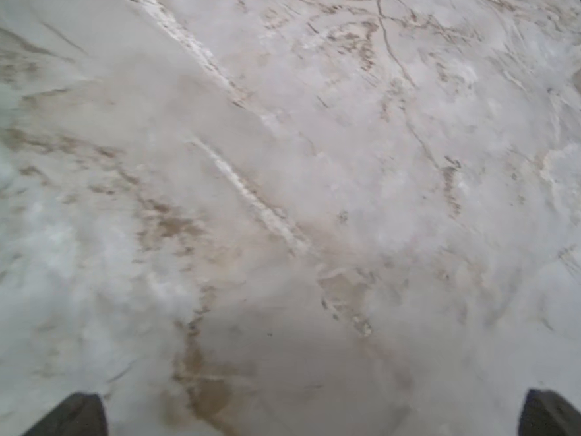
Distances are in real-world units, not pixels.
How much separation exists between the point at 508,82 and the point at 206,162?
0.216m

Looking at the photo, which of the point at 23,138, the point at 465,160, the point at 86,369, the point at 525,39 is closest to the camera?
the point at 86,369

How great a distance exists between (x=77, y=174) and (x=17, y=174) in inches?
0.79

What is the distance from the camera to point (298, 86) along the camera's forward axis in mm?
232

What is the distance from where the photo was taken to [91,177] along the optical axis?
18.1cm

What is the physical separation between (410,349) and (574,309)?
0.317 feet

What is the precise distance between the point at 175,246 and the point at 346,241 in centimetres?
7.3

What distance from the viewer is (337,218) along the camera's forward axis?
203mm

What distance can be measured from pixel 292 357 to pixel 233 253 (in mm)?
43

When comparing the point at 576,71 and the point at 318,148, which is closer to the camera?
the point at 318,148

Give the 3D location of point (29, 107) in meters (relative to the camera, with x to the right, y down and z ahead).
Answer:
(-0.107, -0.043, 0.186)

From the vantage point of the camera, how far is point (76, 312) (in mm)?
159

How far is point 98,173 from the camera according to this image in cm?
18.2

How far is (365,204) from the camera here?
0.689 feet

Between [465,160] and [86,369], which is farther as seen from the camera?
[465,160]

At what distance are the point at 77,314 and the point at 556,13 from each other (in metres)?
0.410

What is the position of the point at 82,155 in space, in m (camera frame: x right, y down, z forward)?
(-0.084, -0.025, 0.184)

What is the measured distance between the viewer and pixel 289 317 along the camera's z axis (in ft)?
0.582

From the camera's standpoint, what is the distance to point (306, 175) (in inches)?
8.20

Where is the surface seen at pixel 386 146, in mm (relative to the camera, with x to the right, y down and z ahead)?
(51, -36, 229)

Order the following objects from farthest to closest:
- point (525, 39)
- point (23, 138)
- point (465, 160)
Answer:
point (525, 39) → point (465, 160) → point (23, 138)

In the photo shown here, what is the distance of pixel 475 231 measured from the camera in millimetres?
220
